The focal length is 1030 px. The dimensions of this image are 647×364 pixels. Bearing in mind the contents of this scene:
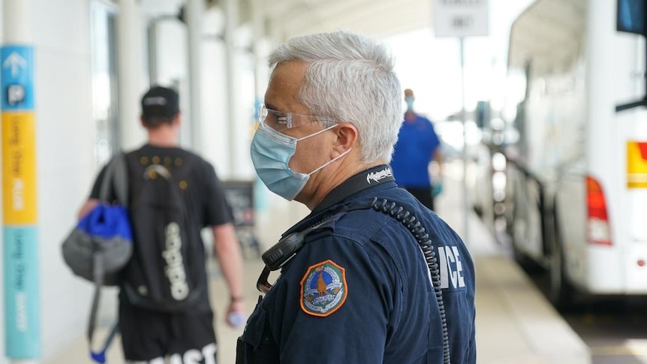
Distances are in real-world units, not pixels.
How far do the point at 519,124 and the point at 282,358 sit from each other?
38.3ft

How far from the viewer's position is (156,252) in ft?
15.6

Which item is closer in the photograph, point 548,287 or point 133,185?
point 133,185

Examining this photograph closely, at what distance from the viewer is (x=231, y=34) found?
17203mm

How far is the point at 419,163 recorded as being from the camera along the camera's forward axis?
406 inches

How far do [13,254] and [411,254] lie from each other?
3.97m

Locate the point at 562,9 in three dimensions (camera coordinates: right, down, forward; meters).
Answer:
(2.31, -1.67, 9.91)

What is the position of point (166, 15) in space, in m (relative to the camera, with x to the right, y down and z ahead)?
(-1.94, -2.06, 12.68)

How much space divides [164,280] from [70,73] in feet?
13.6

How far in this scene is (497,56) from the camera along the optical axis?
16547mm

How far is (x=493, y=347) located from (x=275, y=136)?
239 inches

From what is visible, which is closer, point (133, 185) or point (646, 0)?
point (646, 0)

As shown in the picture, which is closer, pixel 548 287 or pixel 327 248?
pixel 327 248

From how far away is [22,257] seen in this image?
5.63m

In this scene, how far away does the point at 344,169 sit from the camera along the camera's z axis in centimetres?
233

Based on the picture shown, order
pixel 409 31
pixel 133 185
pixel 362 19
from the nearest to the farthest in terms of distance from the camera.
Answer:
pixel 133 185
pixel 362 19
pixel 409 31

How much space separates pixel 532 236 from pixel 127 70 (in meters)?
5.37

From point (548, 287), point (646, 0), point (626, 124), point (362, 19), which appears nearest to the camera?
point (646, 0)

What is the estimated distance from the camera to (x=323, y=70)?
227 cm

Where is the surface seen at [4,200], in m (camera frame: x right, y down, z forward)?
(-1.73, 0.10, 5.56)

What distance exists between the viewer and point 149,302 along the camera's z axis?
466 cm

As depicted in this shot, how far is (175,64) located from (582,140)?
743cm

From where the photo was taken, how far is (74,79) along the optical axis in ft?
27.9
